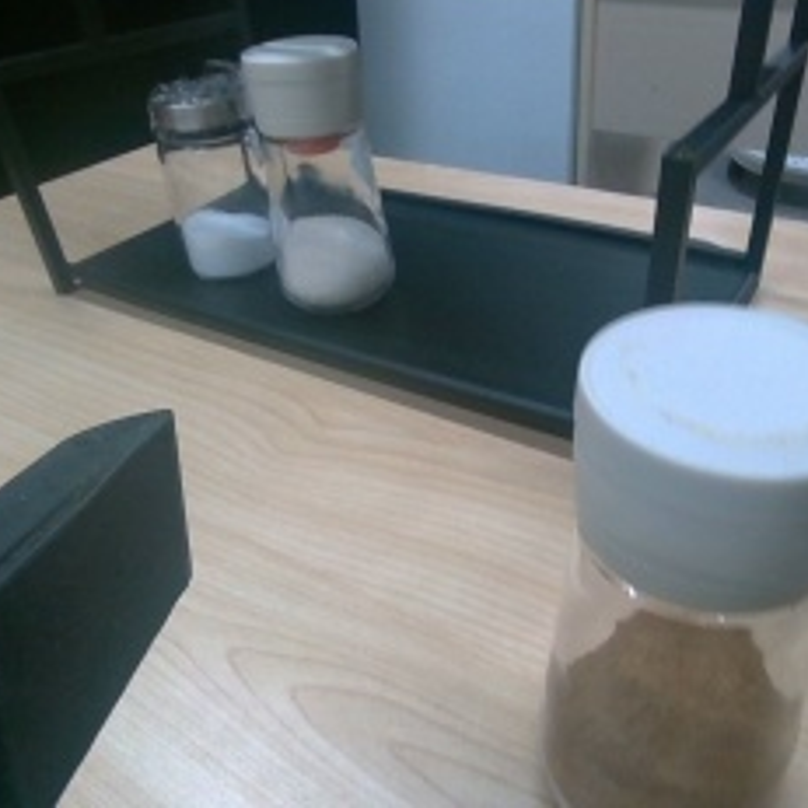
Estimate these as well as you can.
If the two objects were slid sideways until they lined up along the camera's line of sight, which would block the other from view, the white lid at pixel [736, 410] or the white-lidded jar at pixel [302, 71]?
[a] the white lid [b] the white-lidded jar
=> a
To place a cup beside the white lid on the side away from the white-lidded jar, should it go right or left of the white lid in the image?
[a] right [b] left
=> a
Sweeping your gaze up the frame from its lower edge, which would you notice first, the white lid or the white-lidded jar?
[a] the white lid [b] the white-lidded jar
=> a
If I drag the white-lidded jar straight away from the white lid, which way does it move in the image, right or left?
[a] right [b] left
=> b
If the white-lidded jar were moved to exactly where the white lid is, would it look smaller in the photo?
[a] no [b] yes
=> a
